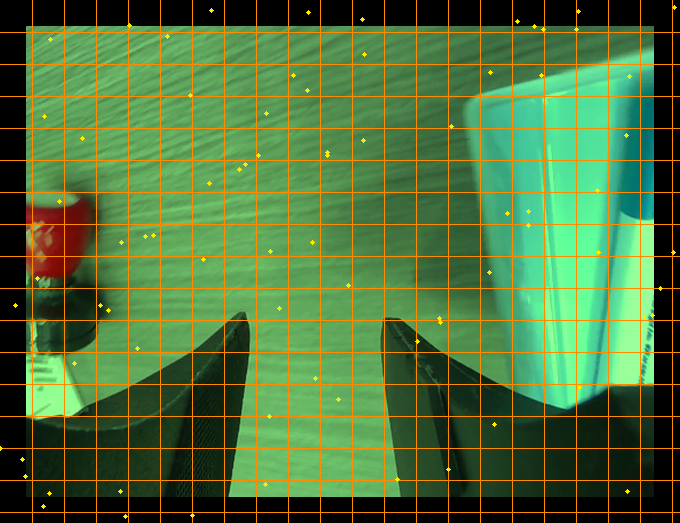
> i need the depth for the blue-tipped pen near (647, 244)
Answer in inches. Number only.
4.9
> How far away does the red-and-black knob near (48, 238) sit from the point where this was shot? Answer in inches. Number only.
7.7
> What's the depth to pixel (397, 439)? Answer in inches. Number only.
4.6
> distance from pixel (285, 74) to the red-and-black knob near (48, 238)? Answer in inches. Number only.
5.1
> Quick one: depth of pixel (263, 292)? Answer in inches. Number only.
7.6
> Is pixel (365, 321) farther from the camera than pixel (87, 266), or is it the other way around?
pixel (87, 266)
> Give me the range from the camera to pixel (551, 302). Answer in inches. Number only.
5.8
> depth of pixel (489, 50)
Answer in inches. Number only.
5.1
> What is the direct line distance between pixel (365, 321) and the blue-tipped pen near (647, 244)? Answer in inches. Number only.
3.8
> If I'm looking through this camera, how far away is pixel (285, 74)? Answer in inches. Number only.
6.2
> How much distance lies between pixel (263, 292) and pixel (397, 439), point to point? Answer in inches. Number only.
3.8
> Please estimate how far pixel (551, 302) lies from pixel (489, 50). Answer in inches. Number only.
3.2
